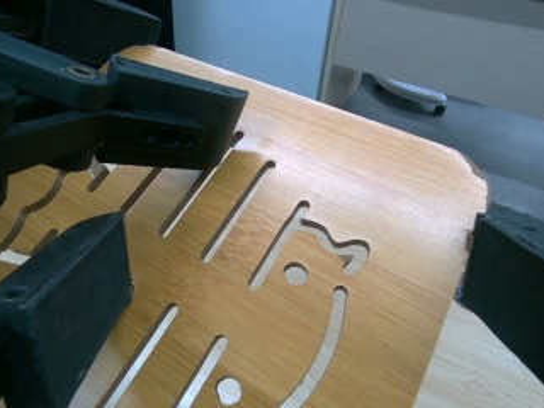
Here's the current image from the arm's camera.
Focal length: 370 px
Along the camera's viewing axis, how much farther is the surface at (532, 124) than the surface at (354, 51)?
45.7 cm

